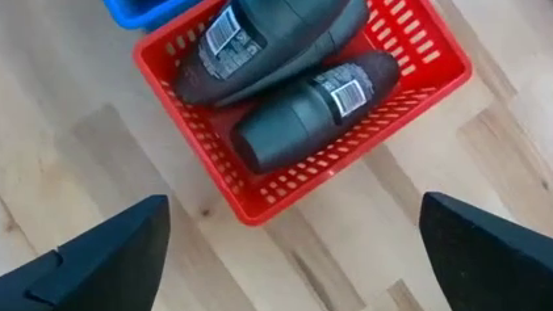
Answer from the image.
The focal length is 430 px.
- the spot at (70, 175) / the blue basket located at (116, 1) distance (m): 0.113
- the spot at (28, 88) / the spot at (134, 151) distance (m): 0.078
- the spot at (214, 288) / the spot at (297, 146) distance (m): 0.108
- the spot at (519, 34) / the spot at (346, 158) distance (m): 0.179
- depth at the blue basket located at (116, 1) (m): 0.221
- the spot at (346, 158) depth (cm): 22.7
